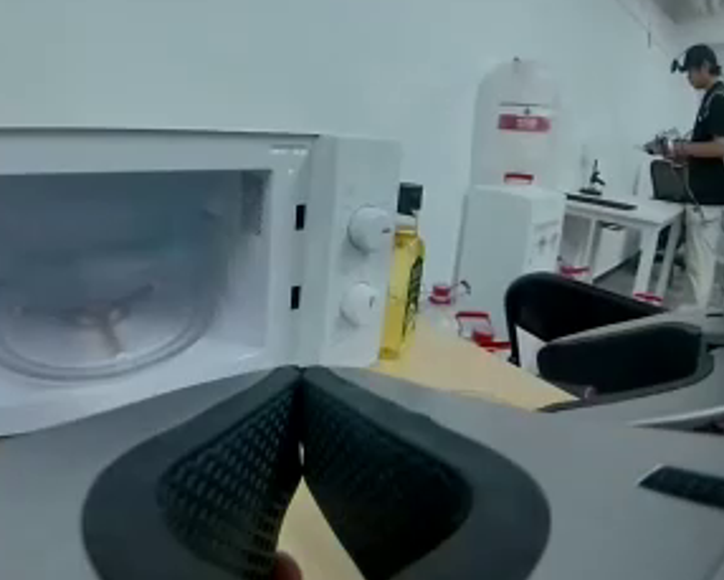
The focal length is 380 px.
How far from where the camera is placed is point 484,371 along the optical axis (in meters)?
0.463

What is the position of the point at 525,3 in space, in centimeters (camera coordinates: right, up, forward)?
(82.0, 124.9, 141.2)

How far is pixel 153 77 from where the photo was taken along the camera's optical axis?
66.9cm

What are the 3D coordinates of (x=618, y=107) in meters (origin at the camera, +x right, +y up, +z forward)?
(1.954, 1.203, 2.415)

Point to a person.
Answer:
(710, 148)

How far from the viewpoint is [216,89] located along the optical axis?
30.32 inches

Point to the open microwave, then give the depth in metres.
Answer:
[112,272], 0.447 metres

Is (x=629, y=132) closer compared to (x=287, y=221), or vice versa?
(x=287, y=221)

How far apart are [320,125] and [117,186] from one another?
67.3 cm

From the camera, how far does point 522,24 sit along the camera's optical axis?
143.8 cm

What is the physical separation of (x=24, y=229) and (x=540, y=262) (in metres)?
1.554

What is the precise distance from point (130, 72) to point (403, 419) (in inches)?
35.04

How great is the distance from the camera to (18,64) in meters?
0.486

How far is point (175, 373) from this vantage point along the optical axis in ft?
1.006

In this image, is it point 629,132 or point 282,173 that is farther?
point 629,132

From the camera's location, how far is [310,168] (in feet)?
1.025

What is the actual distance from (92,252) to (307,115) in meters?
0.701

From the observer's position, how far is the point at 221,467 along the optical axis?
0.247 feet

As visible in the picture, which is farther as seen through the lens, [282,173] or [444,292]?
[444,292]
